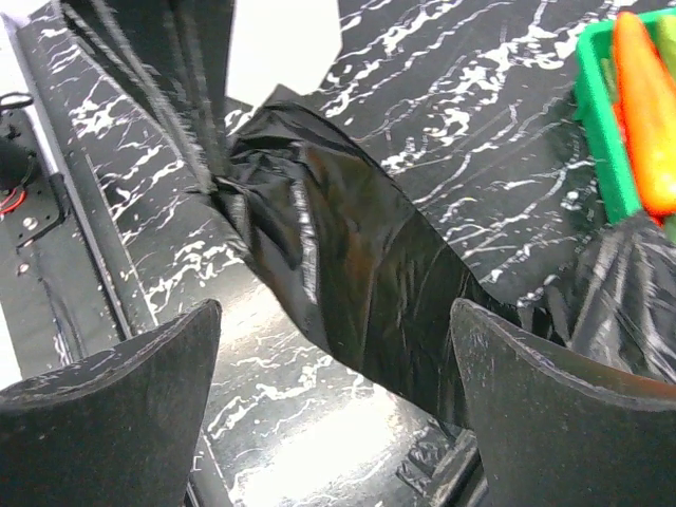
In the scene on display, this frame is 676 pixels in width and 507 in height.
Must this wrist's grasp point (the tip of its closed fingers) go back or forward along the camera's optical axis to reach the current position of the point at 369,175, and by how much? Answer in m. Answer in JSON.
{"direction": "forward", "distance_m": 0.088}

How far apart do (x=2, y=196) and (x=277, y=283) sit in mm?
528

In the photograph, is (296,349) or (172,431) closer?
(172,431)

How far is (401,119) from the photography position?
1.452 ft

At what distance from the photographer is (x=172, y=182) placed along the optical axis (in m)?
0.48

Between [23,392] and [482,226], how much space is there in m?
0.38

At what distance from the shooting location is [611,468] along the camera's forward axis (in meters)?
0.07

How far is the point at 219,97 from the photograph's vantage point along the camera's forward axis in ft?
0.48

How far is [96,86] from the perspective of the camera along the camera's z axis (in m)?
0.55

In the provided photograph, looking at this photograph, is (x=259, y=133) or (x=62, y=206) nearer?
(x=259, y=133)

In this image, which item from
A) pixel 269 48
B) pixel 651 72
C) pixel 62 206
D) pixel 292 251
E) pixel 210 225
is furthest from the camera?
pixel 62 206

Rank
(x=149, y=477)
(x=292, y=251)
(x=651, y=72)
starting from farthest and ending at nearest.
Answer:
(x=651, y=72)
(x=292, y=251)
(x=149, y=477)

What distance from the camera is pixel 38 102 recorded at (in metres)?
0.56

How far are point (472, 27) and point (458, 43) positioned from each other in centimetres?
2.5

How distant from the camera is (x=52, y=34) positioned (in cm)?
59.1

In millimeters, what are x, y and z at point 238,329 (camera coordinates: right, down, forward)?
(-105, 72, 418)

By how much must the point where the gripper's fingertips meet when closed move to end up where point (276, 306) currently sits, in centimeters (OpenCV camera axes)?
(-6.4, 3.0, 26.7)

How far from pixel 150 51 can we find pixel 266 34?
11.62 inches

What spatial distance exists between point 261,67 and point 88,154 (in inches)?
10.50

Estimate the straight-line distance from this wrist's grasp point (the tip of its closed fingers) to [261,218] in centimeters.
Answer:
5.5

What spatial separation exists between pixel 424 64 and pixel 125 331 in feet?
1.44

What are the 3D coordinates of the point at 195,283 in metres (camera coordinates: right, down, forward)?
(-0.156, 0.027, 0.440)

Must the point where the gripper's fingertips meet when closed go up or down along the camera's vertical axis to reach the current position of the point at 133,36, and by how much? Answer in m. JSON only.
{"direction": "up", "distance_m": 0.082}

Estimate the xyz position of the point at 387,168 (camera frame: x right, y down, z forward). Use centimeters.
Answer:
(4.7, -9.3, 43.1)

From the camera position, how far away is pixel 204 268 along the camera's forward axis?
443 mm

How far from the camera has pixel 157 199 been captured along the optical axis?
1.569 feet

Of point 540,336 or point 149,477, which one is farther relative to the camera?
point 540,336
